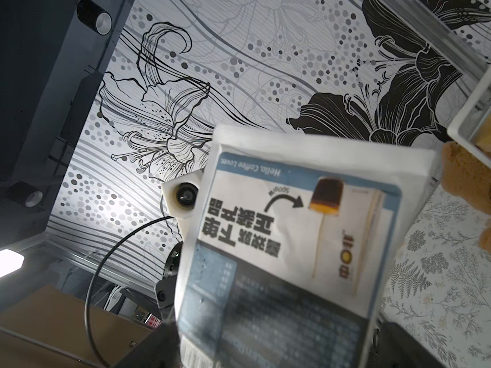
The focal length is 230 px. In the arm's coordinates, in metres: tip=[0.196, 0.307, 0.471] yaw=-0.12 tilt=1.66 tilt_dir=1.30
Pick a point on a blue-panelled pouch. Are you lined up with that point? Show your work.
Blue-panelled pouch: pixel (294, 268)
Spot straight below the gripper: (279, 334)
Error right in the image ≈ 0.029 m
Error up in the image ≈ -0.003 m
Image right, in the arm's axes = (cos(yaw), sin(yaw)) = (cos(-0.12), sin(-0.12)) = (0.993, -0.120)
Image up, in the arm's axes = (-sin(yaw), cos(yaw)) = (0.120, 0.993)
Move = error right × image right + error up × image up = 0.029 × (0.993, -0.120) + (-0.003) × (0.120, 0.993) = (0.028, -0.006) m
Goal = tip + move = (0.196, 0.307) + (0.028, -0.006) = (0.224, 0.301) m
Distance to move = √(0.028² + (-0.006)²) = 0.029 m
Lined up (within 0.02 m)? 0.029 ≥ 0.02, so no
